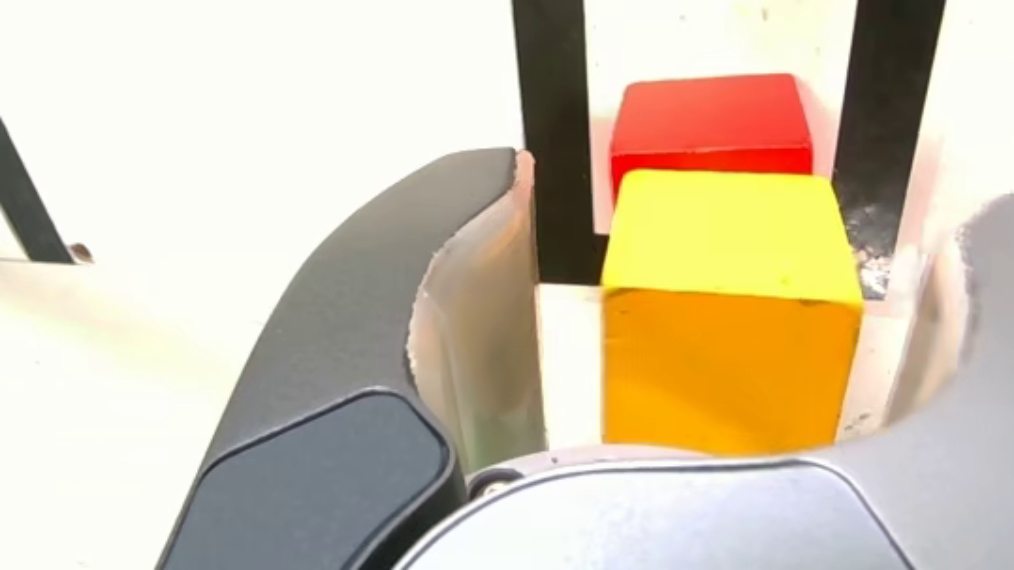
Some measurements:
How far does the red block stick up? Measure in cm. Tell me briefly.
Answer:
It stands 4.0 centimeters high.
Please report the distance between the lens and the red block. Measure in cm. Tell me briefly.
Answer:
The red block sits about 15.4 centimeters away.
